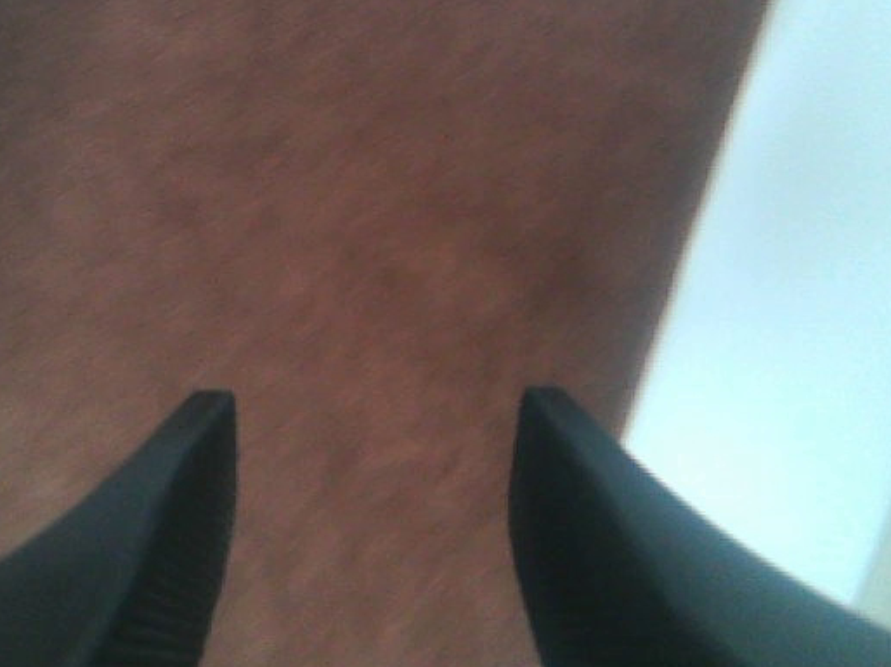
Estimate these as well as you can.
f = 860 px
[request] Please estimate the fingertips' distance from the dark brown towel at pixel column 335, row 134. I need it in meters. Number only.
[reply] 0.177
